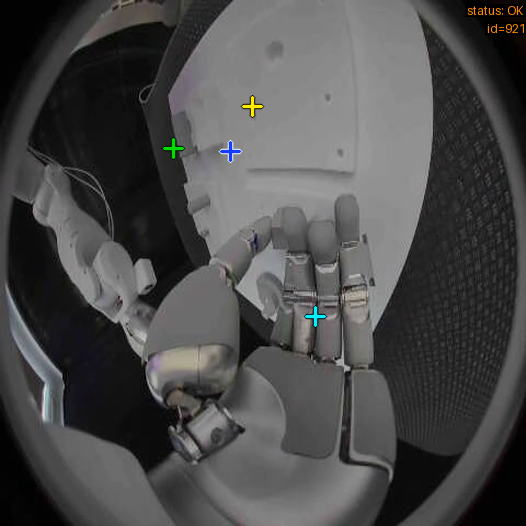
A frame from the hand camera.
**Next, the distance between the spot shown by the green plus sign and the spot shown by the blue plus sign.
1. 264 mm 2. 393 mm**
1

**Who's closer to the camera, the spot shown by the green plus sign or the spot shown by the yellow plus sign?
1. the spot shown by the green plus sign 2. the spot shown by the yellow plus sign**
2

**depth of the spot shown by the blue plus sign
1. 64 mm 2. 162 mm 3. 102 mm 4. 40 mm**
2

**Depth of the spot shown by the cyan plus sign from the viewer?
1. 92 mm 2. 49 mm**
1

